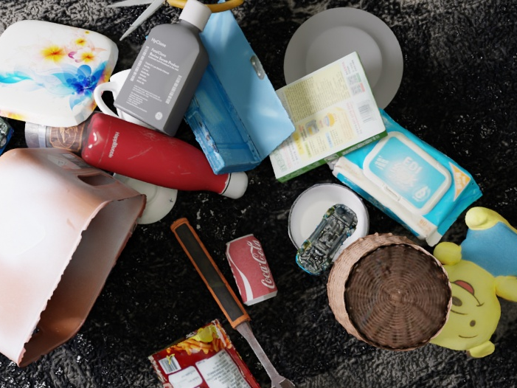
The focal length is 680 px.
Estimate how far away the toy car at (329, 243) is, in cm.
93.1
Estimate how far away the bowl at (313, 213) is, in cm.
98.2
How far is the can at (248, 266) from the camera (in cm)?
99.2
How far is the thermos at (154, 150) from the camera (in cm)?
96.0
